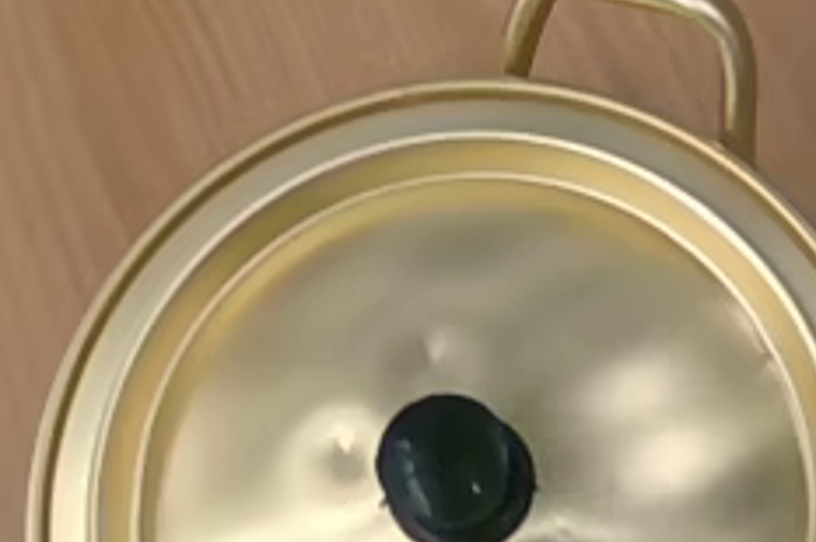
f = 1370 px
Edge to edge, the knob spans 1.2in.
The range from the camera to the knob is 9.3in.
